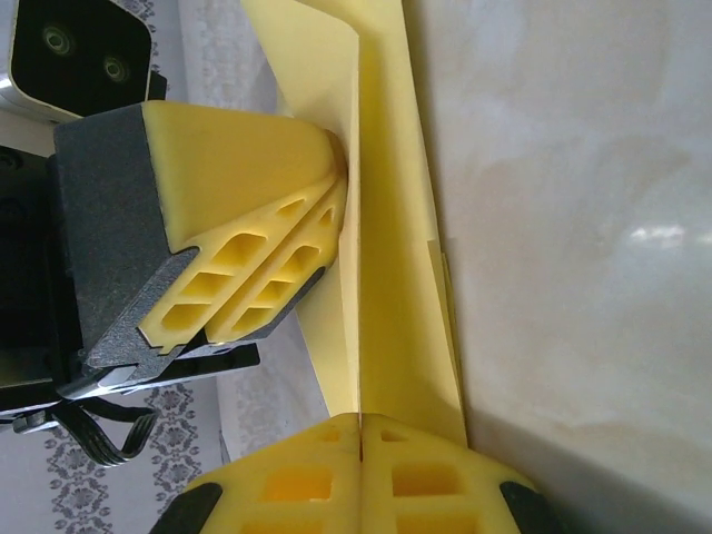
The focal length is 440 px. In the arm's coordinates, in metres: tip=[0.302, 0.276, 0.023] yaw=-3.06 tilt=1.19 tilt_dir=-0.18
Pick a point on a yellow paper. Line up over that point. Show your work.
Yellow paper: at (394, 355)
Going straight down, the gripper lands at: (404, 425)
Error right in the image ≈ -0.005 m
Error up in the image ≈ 0.015 m
Image right, in the arm's axes = (cos(yaw), sin(yaw)) = (cos(-3.06), sin(-3.06)) = (-0.997, -0.082)
Image up, in the arm's axes = (-sin(yaw), cos(yaw)) = (0.082, -0.997)
Move = error right × image right + error up × image up = -0.005 × (-0.997, -0.082) + 0.015 × (0.082, -0.997) = (0.006, -0.015) m
New position = tip + move = (0.302, 0.276) + (0.006, -0.015) = (0.308, 0.261) m
Length of the move = √(0.006² + (-0.015)²) = 0.016 m
Already lined up (within 0.02 m)? 0.016 < 0.02, so yes
